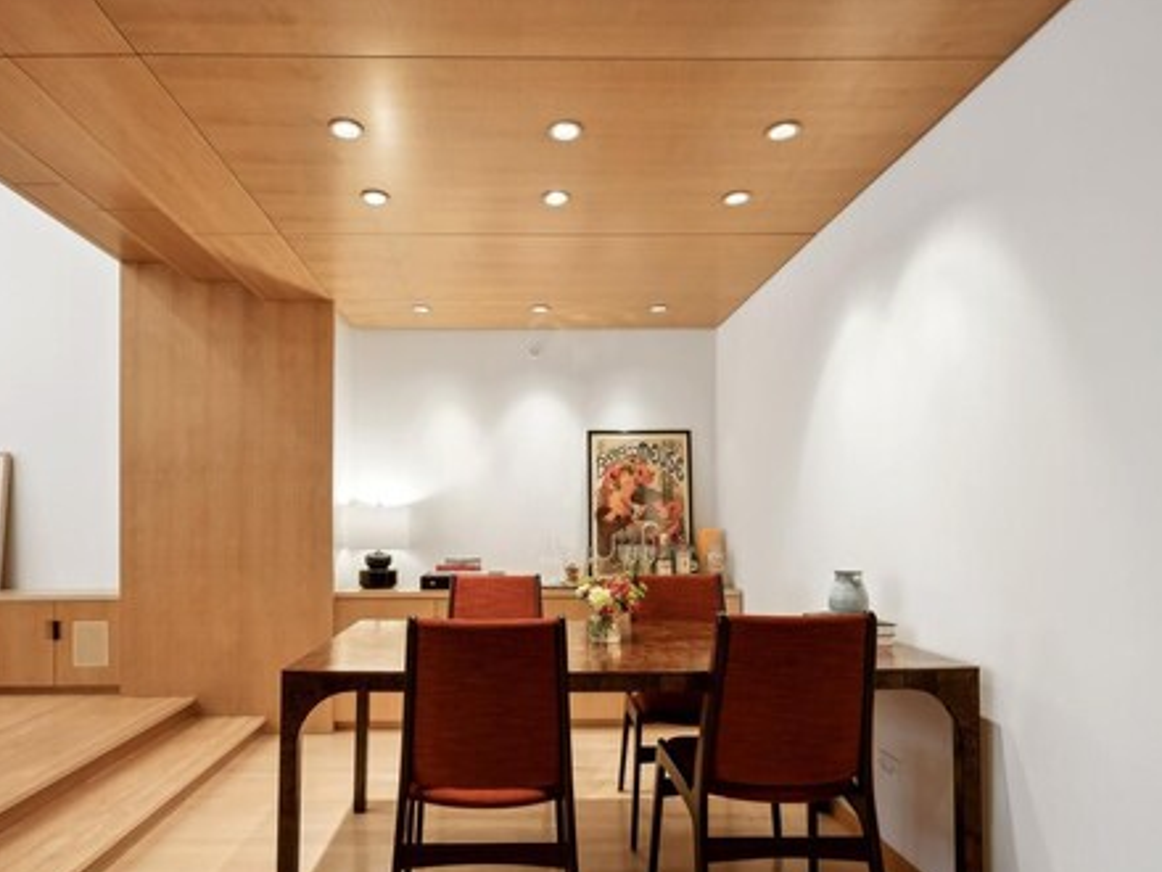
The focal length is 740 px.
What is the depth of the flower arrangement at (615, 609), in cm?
288.1
